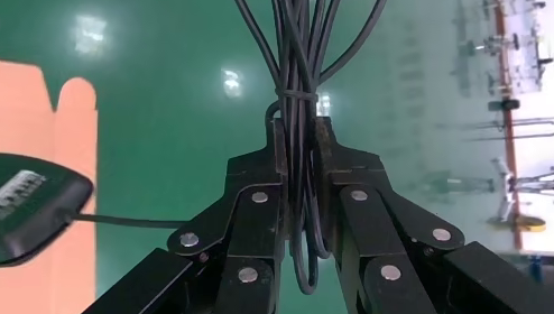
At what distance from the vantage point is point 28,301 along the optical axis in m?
0.489

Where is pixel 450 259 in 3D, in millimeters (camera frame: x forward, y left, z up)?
(95, -33, -20)

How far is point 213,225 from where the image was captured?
0.108 meters

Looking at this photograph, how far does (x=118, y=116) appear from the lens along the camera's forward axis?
64.0 cm

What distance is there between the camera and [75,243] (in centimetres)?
53.5

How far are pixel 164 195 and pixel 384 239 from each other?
62.9 centimetres

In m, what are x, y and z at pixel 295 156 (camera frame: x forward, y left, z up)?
(0.142, -0.005, 0.000)

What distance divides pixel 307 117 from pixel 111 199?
536 millimetres

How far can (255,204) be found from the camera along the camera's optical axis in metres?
0.113

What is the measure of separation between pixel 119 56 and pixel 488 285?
2.078 ft

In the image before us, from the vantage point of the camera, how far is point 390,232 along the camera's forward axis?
0.102 meters

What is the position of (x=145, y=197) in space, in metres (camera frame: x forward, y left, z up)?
(0.669, 0.180, -0.055)

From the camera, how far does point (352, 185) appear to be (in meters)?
0.119

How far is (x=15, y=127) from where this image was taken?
0.483 metres

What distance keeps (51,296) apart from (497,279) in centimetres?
51.5

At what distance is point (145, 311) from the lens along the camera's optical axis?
0.278 feet
